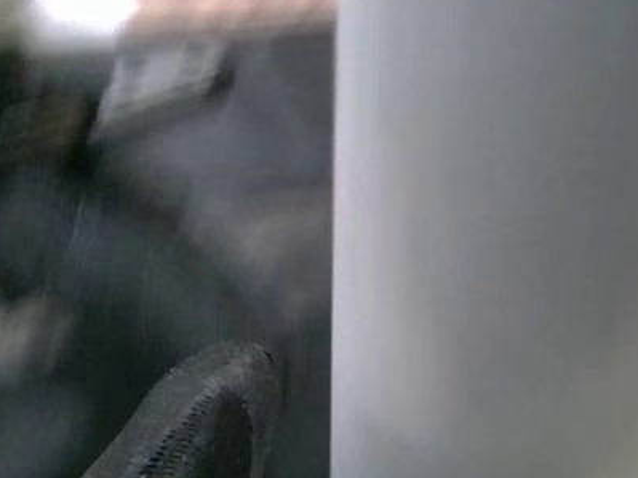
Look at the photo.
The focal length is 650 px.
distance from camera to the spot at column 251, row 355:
87 millimetres
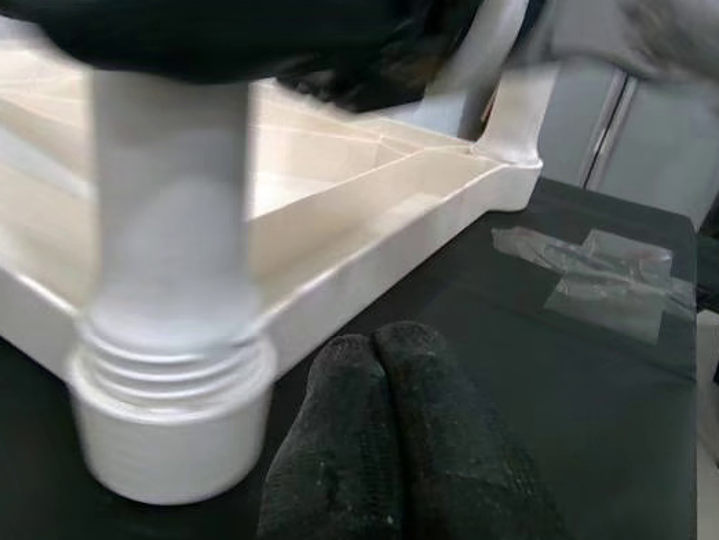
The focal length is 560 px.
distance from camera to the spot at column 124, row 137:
99 millimetres
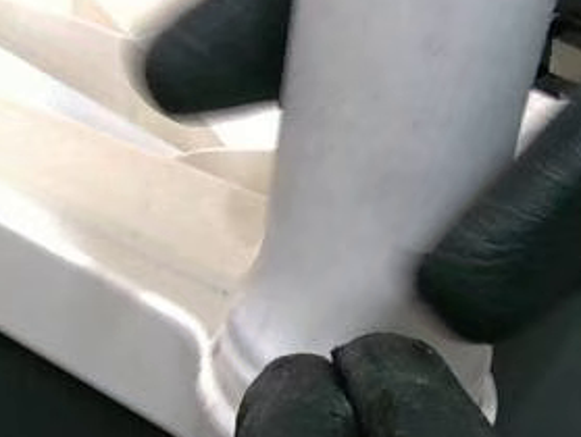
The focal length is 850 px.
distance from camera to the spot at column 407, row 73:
105 millimetres
